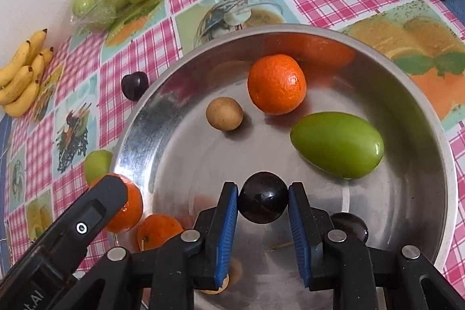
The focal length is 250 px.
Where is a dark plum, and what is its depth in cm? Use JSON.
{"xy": [264, 202], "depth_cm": 11.2}
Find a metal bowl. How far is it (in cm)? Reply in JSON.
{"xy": [432, 122], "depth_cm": 11.1}
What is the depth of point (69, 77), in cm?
30.4
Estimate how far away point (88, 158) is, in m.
0.18
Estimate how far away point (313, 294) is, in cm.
12.6
